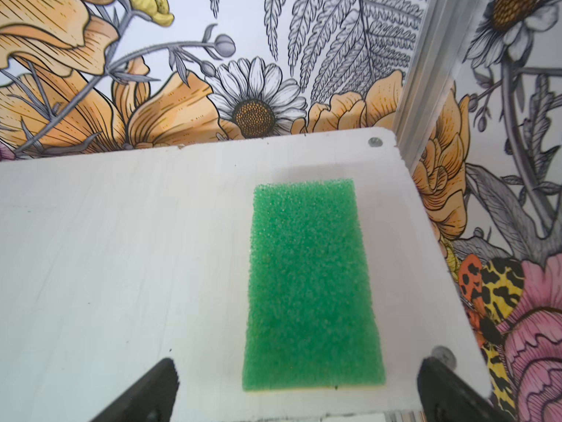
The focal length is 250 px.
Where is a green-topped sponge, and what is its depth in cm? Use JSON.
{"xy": [313, 287], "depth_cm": 12.8}
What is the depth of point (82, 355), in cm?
13.7
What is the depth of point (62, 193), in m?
0.20
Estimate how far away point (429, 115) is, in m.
0.31
